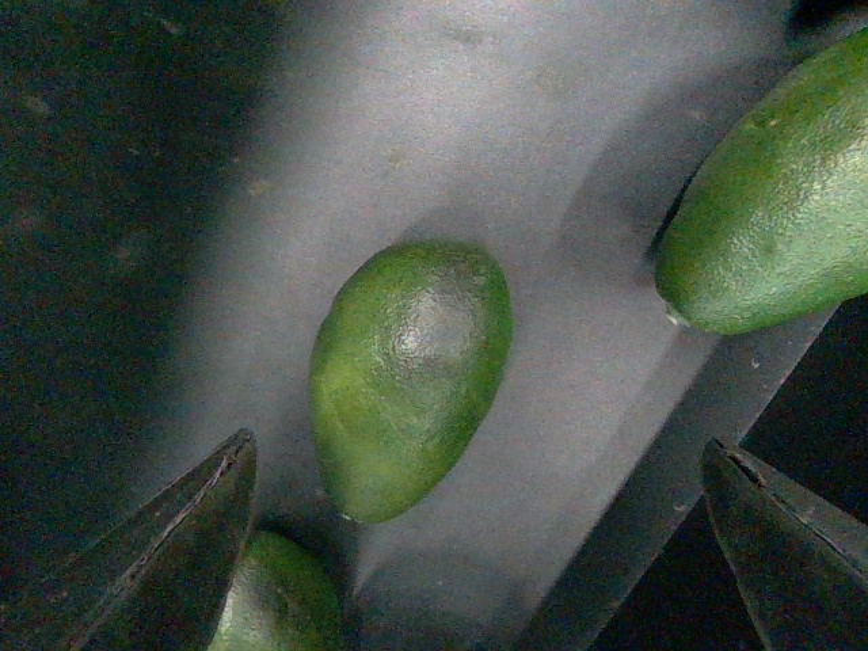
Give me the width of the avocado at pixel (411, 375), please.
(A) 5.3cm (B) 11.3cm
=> A
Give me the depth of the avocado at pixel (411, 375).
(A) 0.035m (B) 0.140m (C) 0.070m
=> B
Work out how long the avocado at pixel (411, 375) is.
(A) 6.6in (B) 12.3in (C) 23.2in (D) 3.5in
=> D
